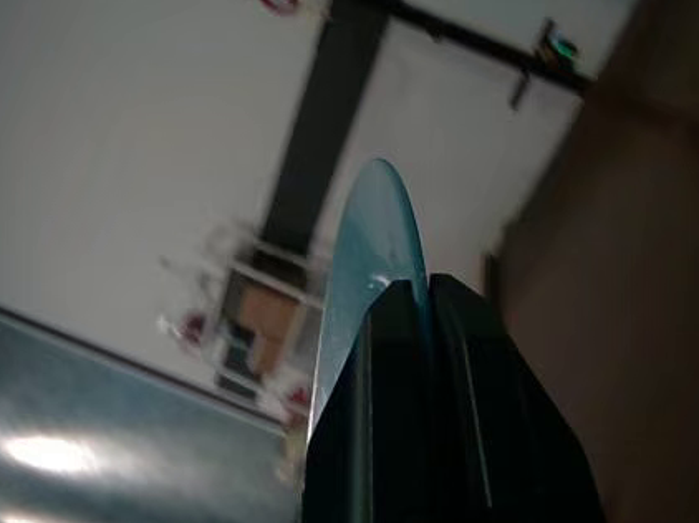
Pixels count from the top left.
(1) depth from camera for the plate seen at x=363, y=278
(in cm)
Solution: 20.4
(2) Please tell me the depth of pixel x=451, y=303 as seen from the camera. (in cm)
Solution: 9.3
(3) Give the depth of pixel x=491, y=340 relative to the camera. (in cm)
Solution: 8.4
